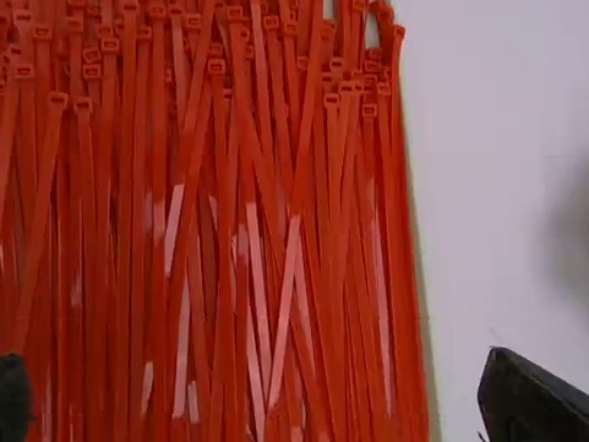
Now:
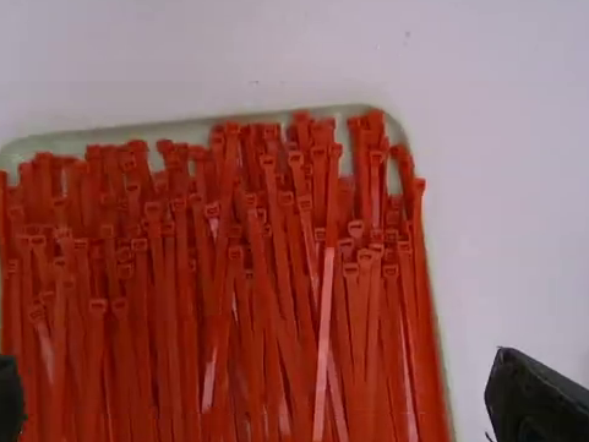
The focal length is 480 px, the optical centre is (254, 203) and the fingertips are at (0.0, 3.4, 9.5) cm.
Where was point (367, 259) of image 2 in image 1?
[347, 91]
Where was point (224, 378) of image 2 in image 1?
[193, 202]
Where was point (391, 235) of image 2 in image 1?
[370, 79]
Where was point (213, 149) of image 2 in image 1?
out of view
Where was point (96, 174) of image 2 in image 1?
out of view
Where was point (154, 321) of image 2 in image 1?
[120, 131]
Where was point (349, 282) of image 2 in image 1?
[329, 112]
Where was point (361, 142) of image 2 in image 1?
out of view
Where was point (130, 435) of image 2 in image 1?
[81, 251]
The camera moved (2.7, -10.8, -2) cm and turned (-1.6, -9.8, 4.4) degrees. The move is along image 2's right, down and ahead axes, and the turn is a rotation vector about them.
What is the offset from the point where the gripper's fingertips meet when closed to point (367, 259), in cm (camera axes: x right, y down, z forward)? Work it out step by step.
Match in image 1: (347, 91)
Lens distortion: small
Corrected for the turn = (347, 91) rotated by (1.6, 9.8, -4.4) degrees = (427, 60)
Shift in y = 60 - 259 = -199 px
Pixels from centre = 60 - 203 = -143 px
Depth = (focal length * move down - pixels from centre * move ahead) / shift = (480 * (-10.8) - (-143) * (-2)) / (-199) = (-5184 - 286) / (-199) = -5470 / (-199) = 27.5 cm
Right of the camera = (x - centre x) * depth / focal length = (367 - 254) * 27.5 / 480 = 6.5 cm
Down from the camera = (y - centre y) * depth / focal length = (259 - 203) * 27.5 / 480 = 3.2 cm
Offset = (right, down, depth) - fingertips = (6.5, 3.2, 27.5) - (0.0, 3.4, 9.5) = (6.5, -0.2, 18.0) cm
Would the fingertips close on that exact spot? no
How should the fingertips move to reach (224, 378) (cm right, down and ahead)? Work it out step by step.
Match in image 1: (193, 202)
Lens distortion: small
Corrected for the turn = (193, 202) rotated by (1.6, 9.8, -4.4) degrees = (275, 190)
Shift in y = 190 - 378 = -188 px
Pixels from centre = 190 - 203 = -13 px
Depth = (focal length * move down - pixels from centre * move ahead) / shift = (480 * (-10.8) - (-13) * (-2)) / (-188) = (-5184 - 26) / (-188) = -5210 / (-188) = 27.7 cm
Right of the camera = (x - centre x) * depth / focal length = (224 - 254) * 27.7 / 480 = -1.7 cm
Down from the camera = (y - centre y) * depth / focal length = (378 - 203) * 27.7 / 480 = 10.1 cm
Offset = (right, down, depth) - fingertips = (-1.7, 10.1, 27.7) - (0.0, 3.4, 9.5) = (-1.7, 6.7, 18.2) cm
Would the fingertips close on that exact spot? no
